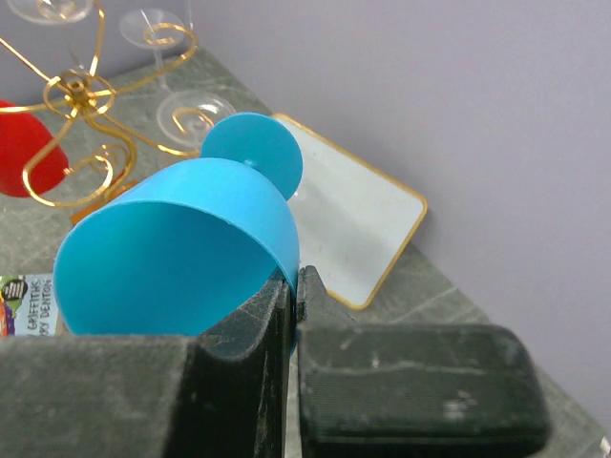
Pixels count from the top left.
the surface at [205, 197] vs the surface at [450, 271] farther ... the surface at [450, 271]
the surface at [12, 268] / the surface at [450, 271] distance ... 71.1 cm
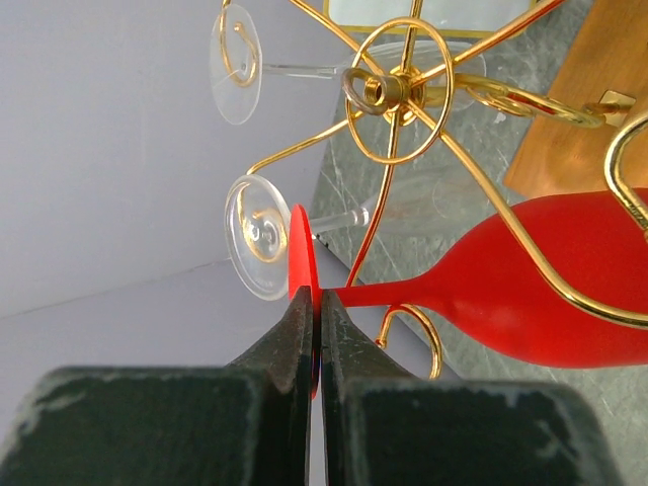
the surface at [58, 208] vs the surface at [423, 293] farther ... the surface at [58, 208]
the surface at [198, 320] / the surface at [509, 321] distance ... 50.0 cm
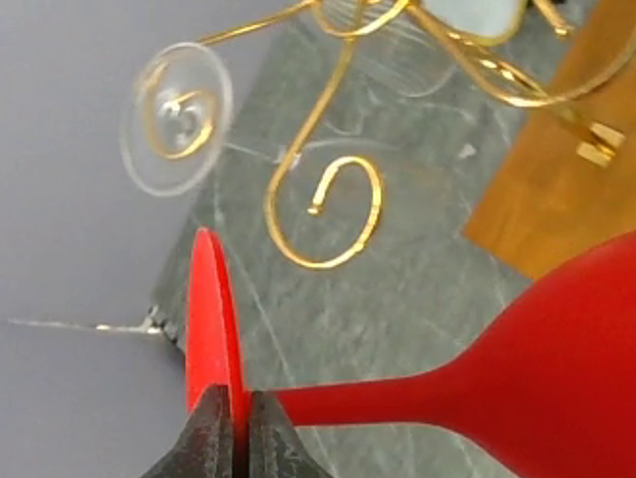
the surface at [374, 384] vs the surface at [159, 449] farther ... the surface at [159, 449]
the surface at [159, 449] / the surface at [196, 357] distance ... 55.1 cm
